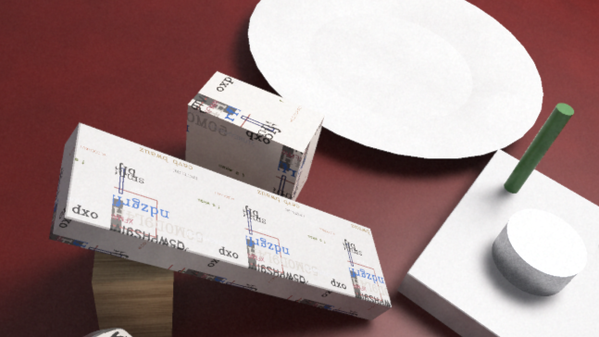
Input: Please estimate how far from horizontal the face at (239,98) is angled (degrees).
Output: 0 deg
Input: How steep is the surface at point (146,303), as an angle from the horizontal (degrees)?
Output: 90 deg
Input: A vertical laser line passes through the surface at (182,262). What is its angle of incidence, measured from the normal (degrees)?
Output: 90 deg
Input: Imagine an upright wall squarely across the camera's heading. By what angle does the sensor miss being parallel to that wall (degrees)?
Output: 47 deg
